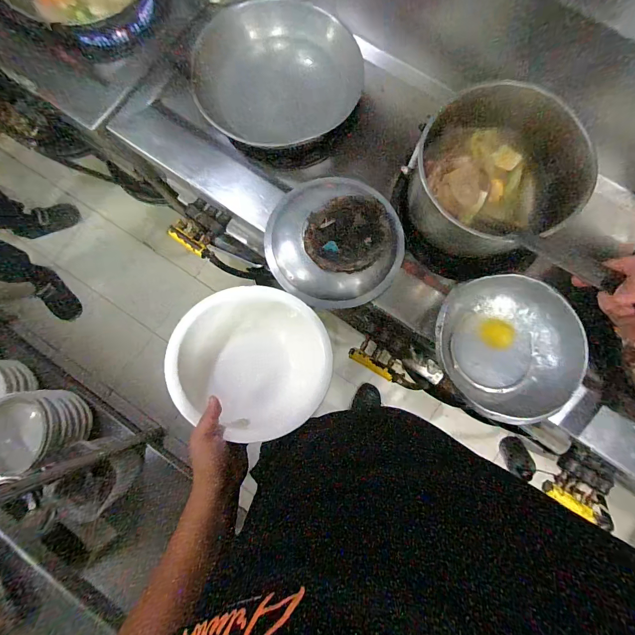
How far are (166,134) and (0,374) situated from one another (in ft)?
3.00

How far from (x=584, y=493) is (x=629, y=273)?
22.31 inches

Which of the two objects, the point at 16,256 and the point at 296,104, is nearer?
the point at 296,104

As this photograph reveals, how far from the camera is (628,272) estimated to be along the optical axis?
33.6 cm

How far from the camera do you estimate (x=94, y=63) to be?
0.82 m

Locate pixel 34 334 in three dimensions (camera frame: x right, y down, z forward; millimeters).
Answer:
(-1066, 65, 1262)

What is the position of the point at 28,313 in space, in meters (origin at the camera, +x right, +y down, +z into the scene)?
(-1.104, -0.016, 1.279)

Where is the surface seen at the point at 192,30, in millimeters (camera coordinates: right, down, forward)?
(-303, -695, 809)

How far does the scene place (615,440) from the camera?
0.63 metres

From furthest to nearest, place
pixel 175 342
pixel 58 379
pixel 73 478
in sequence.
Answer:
pixel 58 379, pixel 73 478, pixel 175 342

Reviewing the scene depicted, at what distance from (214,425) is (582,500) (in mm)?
736

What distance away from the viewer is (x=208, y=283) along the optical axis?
5.250 ft

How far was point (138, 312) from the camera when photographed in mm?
1522

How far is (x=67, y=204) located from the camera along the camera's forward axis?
1.57 m

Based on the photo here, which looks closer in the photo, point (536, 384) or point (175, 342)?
point (175, 342)

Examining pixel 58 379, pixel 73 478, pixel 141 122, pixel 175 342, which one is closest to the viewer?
pixel 175 342

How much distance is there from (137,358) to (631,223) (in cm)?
172.3

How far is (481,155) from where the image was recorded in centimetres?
67.0

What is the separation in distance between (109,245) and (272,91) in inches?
42.12

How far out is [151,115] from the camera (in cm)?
76.6

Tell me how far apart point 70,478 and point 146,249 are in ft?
3.10

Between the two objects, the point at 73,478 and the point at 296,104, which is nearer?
the point at 296,104

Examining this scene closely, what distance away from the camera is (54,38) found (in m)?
0.80
